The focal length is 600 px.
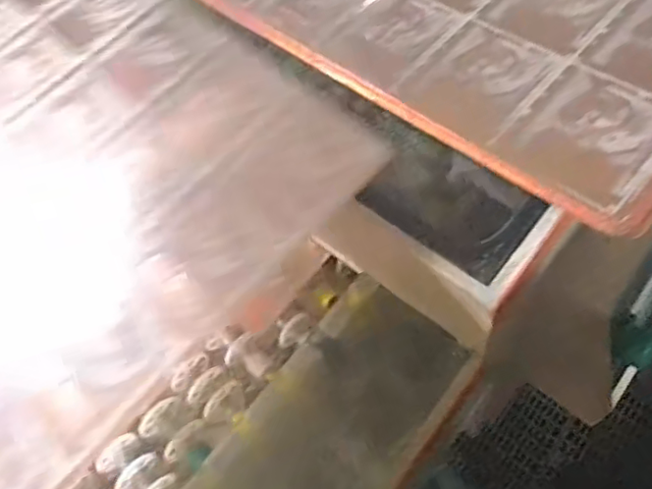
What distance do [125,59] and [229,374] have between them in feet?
0.967

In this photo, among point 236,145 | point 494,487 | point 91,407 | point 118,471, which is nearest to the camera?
point 91,407

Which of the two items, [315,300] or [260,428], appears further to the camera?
[315,300]

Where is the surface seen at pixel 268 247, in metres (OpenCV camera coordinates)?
(-0.034, 0.001, 0.386)

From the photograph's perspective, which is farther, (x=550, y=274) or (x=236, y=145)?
(x=550, y=274)

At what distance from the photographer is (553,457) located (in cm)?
126.3

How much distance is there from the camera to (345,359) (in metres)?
0.562

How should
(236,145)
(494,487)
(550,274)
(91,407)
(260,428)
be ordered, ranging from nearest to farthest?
1. (91,407)
2. (236,145)
3. (260,428)
4. (550,274)
5. (494,487)

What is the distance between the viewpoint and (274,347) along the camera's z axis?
0.594 metres

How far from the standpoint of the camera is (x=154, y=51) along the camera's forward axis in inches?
18.56

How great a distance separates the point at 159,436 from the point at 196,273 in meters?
0.257

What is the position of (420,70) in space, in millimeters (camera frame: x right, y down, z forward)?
(66, -120, 397)

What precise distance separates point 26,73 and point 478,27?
13.90 inches

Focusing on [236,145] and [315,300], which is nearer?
[236,145]

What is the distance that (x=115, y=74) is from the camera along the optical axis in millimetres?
470

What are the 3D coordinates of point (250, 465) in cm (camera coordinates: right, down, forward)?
(-5.5, 17.4, 49.8)

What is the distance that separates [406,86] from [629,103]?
14.4 cm

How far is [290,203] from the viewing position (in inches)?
15.37

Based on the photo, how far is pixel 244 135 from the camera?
16.45 inches

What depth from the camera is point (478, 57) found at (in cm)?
38.6

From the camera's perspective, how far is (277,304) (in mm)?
598

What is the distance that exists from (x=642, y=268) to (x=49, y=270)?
2.198 ft
